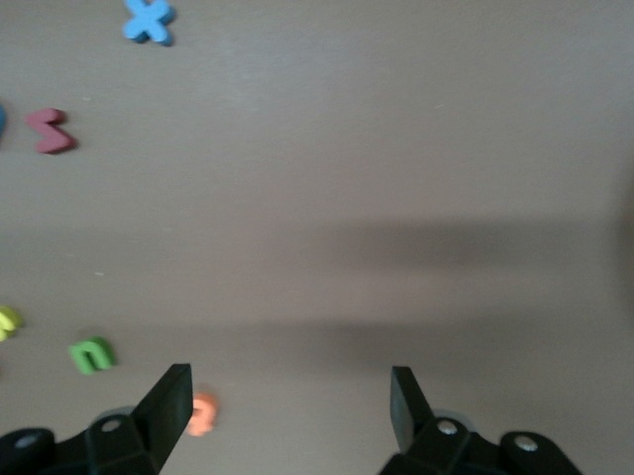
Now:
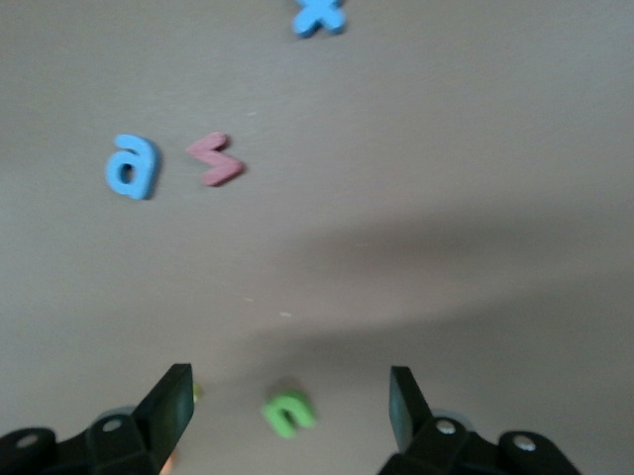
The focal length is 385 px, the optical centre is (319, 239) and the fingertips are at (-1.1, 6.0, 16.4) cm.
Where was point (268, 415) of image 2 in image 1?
[72, 354]
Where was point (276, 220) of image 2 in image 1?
[100, 194]
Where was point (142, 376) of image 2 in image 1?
out of view
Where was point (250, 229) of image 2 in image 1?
[76, 197]
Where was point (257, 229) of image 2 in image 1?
[82, 198]
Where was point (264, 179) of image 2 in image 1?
[95, 157]
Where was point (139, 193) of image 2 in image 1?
out of view
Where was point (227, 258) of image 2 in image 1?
[55, 218]
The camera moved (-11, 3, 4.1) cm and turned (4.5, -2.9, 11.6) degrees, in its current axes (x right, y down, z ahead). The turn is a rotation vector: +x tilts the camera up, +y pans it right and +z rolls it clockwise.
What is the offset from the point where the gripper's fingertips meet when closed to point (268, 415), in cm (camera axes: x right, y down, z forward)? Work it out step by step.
In image 1: (72, 354)
Lens distortion: small
Without the rotation = (72, 354) rotated by (-4.5, 2.9, -11.6) degrees = (122, 430)
Shift in x = 122 - 268 = -146 px
Pixels from centre = 122 - 319 = -197 px
Depth = (focal length · move right - pixels from centre · move ahead) / shift = (385 · (-11) - (-197) · 4.1) / (-146) = (-4235 - (-807.7)) / (-146) = -3427.3 / (-146) = 23.5 cm
Right of the camera ≈ -3.1 cm
Down from the camera ≈ 10.9 cm
Offset = (right, down, depth) - fingertips = (-3.1, 10.9, 23.5) - (-1.1, 6.0, 16.4) = (-2.0, 4.9, 7.1) cm
Between the fingers? no
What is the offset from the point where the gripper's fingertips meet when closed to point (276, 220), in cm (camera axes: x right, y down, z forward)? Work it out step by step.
In image 1: (100, 194)
Lens distortion: small
Without the rotation = (100, 194) rotated by (-4.5, 2.9, -11.6) degrees = (124, 267)
Shift in x = 124 - 276 = -152 px
Pixels from centre = 124 - 319 = -195 px
Depth = (focal length · move right - pixels from centre · move ahead) / shift = (385 · (-11) - (-195) · 4.1) / (-152) = (-4235 - (-799.5)) / (-152) = -3435.5 / (-152) = 22.6 cm
Right of the camera = (x - centre x) · depth / focal length = (276 - 319) · 22.6 / 385 = -2.5 cm
Down from the camera = (y - centre y) · depth / focal length = (220 - 239) · 22.6 / 385 = -1.1 cm
Offset = (right, down, depth) - fingertips = (-2.5, -1.1, 22.6) - (-1.1, 6.0, 16.4) = (-1.4, -7.1, 6.2) cm
Between the fingers? no
